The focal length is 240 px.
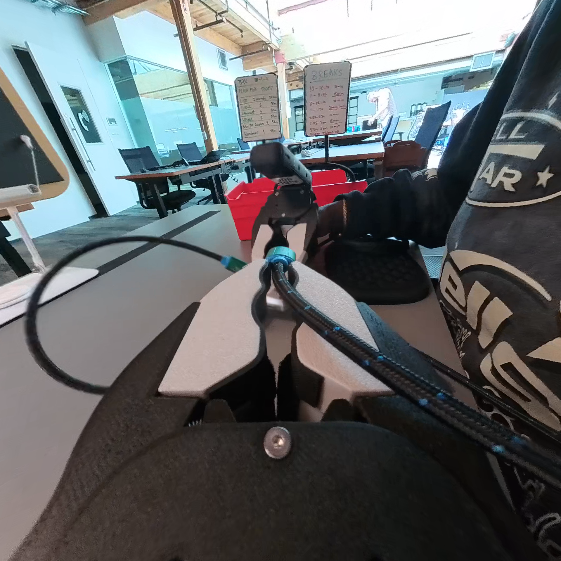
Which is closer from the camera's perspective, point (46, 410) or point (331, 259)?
point (46, 410)

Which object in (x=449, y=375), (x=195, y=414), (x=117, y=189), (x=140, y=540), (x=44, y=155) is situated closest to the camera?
(x=140, y=540)

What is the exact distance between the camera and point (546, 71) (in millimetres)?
152

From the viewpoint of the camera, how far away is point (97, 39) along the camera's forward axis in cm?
408.7

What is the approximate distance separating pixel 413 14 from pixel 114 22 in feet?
17.430

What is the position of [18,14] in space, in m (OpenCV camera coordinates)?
(-3.576, -3.635, 3.216)

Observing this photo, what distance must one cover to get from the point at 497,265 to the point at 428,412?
0.549 feet

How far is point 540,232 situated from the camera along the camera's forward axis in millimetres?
142

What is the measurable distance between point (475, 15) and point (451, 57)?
558 millimetres

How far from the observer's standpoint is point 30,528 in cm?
14.2

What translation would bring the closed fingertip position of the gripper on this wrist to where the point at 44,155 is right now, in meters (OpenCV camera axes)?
(-0.408, -0.207, 0.264)

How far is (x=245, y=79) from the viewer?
1.349 m

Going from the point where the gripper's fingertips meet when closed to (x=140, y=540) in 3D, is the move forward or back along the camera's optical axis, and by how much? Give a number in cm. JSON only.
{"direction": "back", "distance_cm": 10.6}

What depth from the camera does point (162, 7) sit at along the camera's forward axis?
4221 millimetres

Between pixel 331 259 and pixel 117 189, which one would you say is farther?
pixel 117 189

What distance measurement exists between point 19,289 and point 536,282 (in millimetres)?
662

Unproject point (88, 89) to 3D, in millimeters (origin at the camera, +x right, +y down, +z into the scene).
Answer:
(-3318, -3298, 4059)

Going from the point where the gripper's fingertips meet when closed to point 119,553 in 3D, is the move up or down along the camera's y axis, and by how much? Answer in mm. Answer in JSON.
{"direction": "down", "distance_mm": 52}

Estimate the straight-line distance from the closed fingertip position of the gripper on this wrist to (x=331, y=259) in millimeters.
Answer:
245

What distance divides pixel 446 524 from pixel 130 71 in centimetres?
638.6

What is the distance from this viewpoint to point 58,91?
142.78 inches

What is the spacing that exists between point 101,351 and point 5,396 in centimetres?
8.1

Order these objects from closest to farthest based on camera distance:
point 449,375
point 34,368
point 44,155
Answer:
point 449,375, point 34,368, point 44,155

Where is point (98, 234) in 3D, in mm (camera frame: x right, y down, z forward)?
(-2657, -674, 3427)

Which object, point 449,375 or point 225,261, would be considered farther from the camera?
point 225,261

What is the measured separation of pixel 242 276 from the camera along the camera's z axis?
0.361 feet

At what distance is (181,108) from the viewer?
4.989 metres
